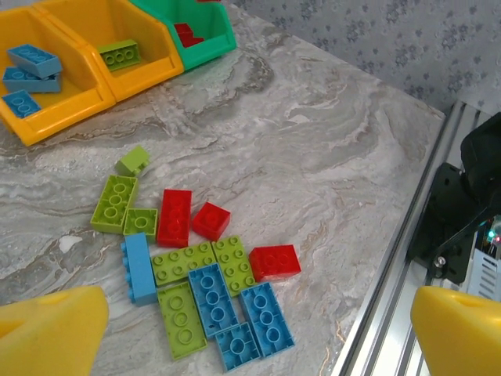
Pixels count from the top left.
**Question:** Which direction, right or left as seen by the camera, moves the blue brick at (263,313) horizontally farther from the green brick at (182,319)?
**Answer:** right

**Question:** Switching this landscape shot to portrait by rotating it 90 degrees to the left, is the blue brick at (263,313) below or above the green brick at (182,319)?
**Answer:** above

